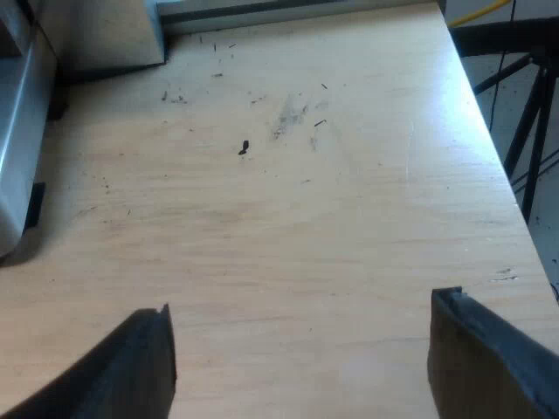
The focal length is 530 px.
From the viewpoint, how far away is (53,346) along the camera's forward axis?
29.7 centimetres

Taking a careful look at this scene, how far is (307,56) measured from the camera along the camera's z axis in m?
0.418

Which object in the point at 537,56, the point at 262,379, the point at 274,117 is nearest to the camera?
the point at 262,379

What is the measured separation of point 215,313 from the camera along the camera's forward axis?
0.984 feet

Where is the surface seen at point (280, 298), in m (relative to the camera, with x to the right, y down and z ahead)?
(-0.004, 0.045, 0.302)

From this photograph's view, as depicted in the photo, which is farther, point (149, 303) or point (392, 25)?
point (392, 25)

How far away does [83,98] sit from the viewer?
1.356 ft

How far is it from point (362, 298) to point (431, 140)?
12.8 cm

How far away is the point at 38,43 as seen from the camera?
0.381 metres

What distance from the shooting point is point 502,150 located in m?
1.348

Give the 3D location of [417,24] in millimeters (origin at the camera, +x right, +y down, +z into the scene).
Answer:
(104, -155, 429)

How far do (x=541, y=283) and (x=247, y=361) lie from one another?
0.540 ft

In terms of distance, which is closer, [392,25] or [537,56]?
[392,25]

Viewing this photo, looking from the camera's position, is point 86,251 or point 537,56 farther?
point 537,56

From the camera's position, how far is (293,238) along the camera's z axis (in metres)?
0.324

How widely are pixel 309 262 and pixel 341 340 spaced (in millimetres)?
52

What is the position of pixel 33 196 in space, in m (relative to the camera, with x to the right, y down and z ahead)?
(-0.170, -0.015, 0.361)

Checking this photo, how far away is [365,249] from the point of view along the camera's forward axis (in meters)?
0.315

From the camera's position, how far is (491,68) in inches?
58.04

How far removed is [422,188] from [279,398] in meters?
0.157

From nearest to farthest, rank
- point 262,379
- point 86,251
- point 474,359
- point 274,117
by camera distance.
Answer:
point 474,359
point 262,379
point 86,251
point 274,117

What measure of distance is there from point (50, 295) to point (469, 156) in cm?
27.3

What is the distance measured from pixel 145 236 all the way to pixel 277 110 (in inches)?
5.24
